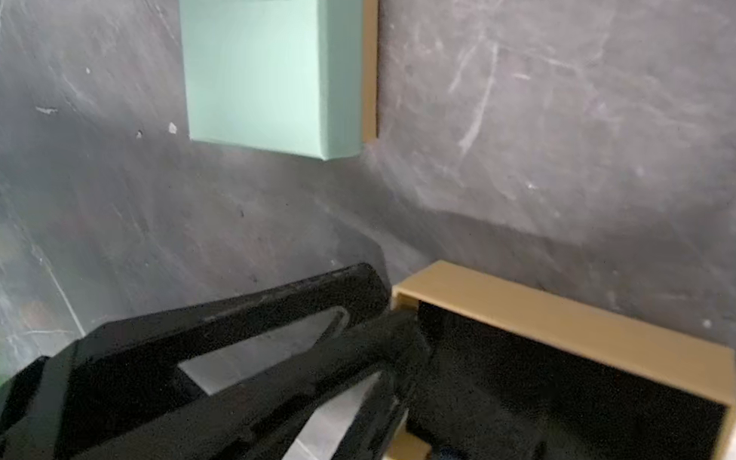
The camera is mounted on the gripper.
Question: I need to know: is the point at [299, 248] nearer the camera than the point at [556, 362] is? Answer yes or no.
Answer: No

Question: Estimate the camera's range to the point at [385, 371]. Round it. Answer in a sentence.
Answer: The camera is 5 in from the point at [385, 371].

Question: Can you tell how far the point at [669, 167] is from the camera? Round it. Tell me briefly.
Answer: 4 in.

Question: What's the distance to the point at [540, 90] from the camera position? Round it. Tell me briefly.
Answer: 5 in from the camera.

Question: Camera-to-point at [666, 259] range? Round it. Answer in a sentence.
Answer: I'd estimate 4 in.

